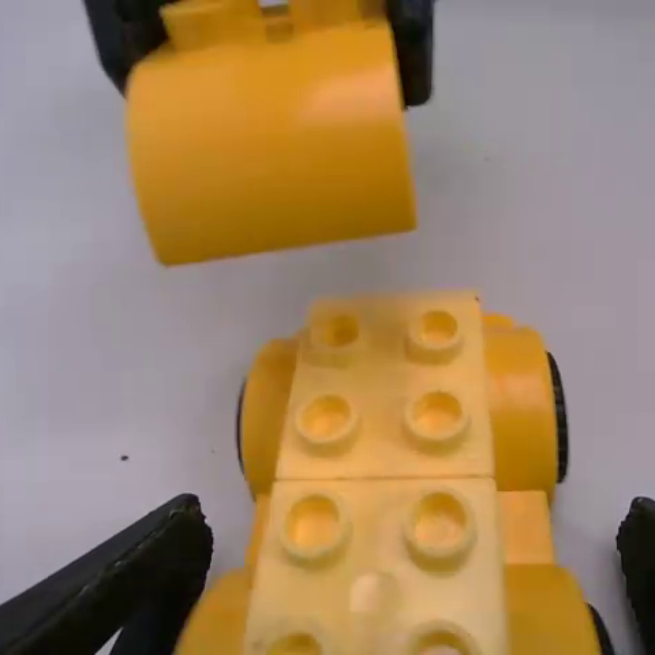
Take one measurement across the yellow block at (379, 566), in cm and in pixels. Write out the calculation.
Real size ≈ 3.1 cm
Endpoints: (258, 566), (502, 566)
Size in pixels = 502 - 258 = 244 px
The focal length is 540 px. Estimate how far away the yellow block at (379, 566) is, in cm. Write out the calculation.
Depth = focal length · real size / size in pixels = 540 · 3.1 / 244 = 6.9 cm
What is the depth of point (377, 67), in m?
0.064
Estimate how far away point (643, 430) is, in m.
0.121
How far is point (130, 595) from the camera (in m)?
0.070
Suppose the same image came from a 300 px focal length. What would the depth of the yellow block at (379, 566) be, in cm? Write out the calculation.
Depth = focal length · real size / size in pixels = 300 · 3.1 / 244 = 3.8 cm
